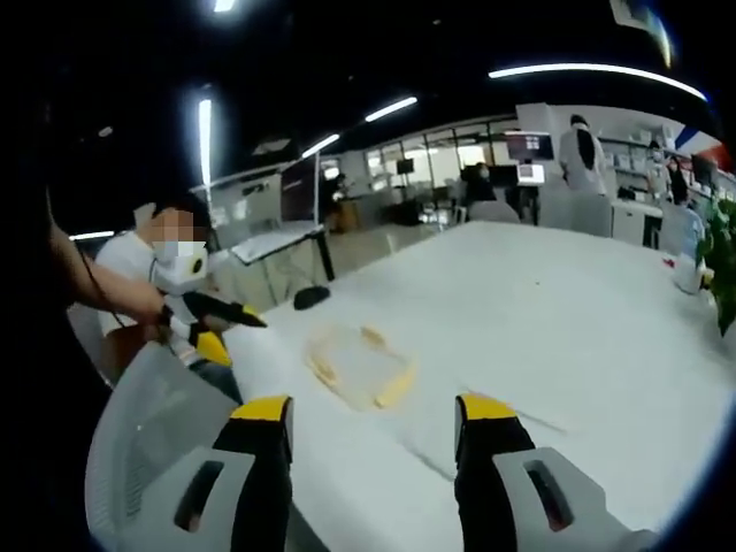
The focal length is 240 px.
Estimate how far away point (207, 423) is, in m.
0.235
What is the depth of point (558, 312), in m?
0.362
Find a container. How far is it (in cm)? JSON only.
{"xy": [359, 365], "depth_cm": 36.0}
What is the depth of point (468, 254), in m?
0.732
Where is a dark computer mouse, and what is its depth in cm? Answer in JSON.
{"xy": [311, 297], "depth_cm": 58.8}
